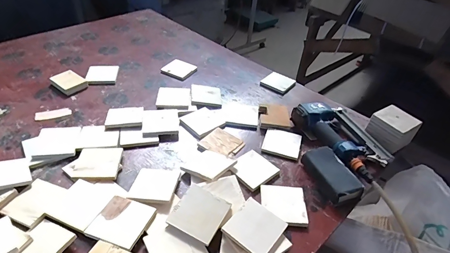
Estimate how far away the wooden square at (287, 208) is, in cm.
64.5
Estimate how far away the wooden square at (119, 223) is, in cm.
57.5
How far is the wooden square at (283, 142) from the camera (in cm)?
79.2
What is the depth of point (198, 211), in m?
0.58
